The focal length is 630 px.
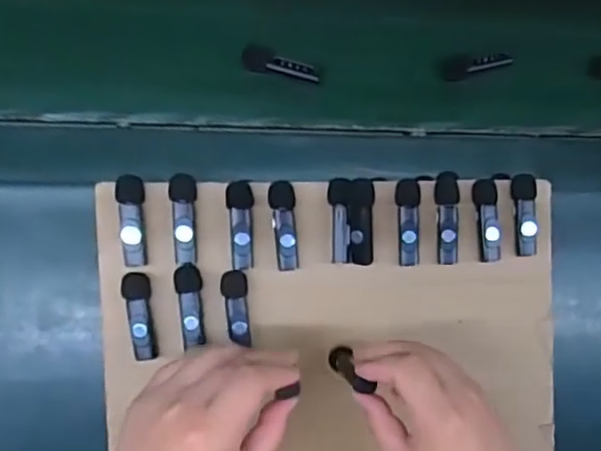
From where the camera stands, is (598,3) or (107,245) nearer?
(107,245)

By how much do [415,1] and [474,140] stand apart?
0.147 metres

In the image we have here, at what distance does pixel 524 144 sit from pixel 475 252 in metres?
0.124

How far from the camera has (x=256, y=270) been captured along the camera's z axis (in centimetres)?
47.6

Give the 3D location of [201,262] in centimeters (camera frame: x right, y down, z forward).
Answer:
(-7.0, 3.0, 47.5)

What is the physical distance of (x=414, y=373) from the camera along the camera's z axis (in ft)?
1.144

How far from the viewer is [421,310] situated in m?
0.484

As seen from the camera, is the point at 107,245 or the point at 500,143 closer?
the point at 107,245

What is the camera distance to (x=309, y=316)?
0.472 meters

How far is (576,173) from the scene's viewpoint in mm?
526

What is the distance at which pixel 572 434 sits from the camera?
0.545 meters

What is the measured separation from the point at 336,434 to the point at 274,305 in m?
0.107

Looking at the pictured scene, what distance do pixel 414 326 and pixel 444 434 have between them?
0.156m

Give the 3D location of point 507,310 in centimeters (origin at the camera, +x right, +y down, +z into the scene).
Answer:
(16.9, 6.9, 48.6)

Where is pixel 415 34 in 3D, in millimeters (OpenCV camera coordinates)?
(111, -175, 602)

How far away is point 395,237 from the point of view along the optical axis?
1.573 feet

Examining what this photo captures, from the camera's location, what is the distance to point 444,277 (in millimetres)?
483

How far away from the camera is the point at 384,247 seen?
48.0cm

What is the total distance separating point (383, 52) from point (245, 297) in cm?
27.9

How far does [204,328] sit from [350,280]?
11.4 centimetres
